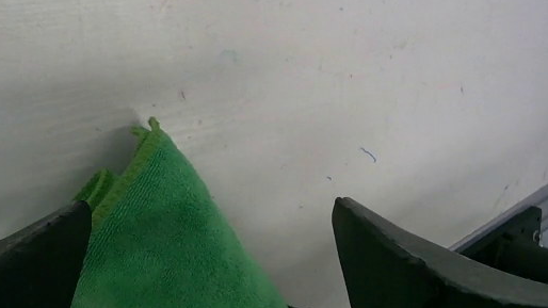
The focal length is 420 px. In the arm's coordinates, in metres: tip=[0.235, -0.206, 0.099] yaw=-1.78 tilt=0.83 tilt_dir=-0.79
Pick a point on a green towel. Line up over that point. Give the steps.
Green towel: at (166, 271)
Spot straight below the gripper: (169, 178)
Gap right in the picture ≈ -0.005 m
Gap up in the picture ≈ -0.038 m
Picture right, in the arm's axes = (cos(yaw), sin(yaw)) = (cos(-1.78), sin(-1.78)) = (-0.208, -0.978)
Picture up, in the arm's axes = (-sin(yaw), cos(yaw)) = (0.978, -0.208)
Move = gap right × picture right + gap up × picture up = -0.005 × (-0.208, -0.978) + (-0.038) × (0.978, -0.208) = (-0.036, 0.013) m
New position = tip + move = (0.235, -0.206) + (-0.036, 0.013) = (0.199, -0.193) m
Length of the move = √((-0.036)² + 0.013²) = 0.038 m
Lined up before moving (within 0.02 m)? 0.038 ≥ 0.02, so no
